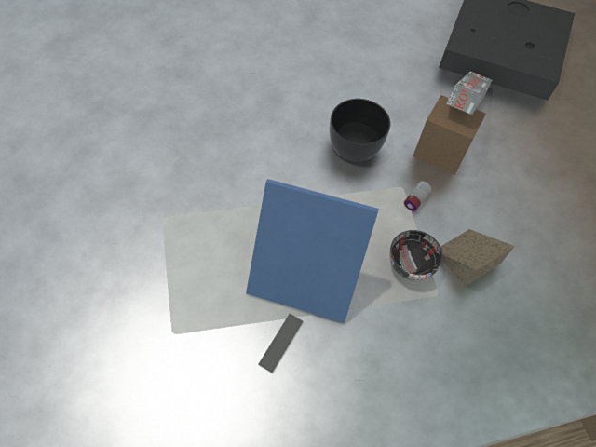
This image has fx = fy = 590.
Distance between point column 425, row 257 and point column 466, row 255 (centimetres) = 6.3
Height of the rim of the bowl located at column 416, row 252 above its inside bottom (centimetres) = 4.1
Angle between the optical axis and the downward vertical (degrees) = 30
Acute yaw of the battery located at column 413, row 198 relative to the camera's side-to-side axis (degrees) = 54
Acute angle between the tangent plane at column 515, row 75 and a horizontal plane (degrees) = 90
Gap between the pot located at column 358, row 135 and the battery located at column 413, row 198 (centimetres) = 9.0
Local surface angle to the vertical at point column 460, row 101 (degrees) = 35
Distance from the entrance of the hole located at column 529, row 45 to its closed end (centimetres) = 0.8
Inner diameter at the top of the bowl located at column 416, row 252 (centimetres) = 7.7
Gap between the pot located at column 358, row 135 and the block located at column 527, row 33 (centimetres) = 21.0
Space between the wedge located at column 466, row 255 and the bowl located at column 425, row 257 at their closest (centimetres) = 1.7
